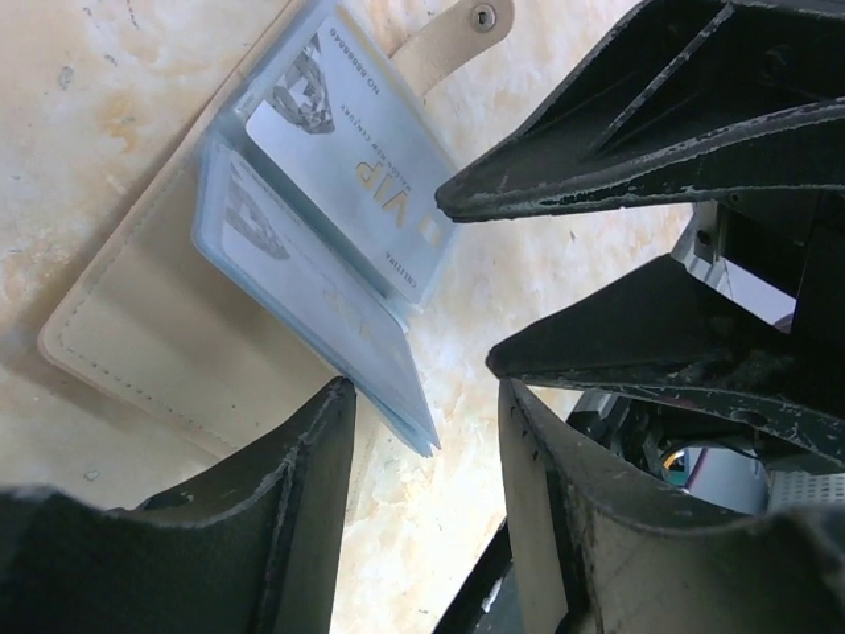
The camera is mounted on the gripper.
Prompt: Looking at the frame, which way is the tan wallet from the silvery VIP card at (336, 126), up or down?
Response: Down.

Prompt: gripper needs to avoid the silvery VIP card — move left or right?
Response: Right.

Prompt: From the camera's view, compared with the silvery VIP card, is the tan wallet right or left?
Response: Left.

